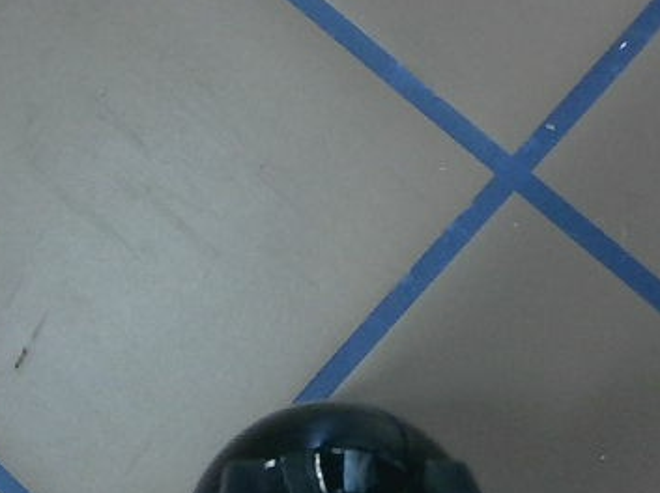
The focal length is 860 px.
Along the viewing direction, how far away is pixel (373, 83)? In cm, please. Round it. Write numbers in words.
thirty-five centimetres

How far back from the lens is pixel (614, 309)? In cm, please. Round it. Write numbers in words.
thirty-five centimetres

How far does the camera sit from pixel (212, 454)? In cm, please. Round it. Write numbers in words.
thirty-six centimetres

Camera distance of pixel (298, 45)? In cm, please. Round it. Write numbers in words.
thirty-six centimetres

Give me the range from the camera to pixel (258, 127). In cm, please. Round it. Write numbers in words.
thirty-six centimetres

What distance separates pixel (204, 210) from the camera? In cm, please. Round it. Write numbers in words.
thirty-six centimetres

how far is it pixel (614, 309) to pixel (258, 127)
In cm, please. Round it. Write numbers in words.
sixteen centimetres

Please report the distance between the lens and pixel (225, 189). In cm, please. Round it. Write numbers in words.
thirty-six centimetres

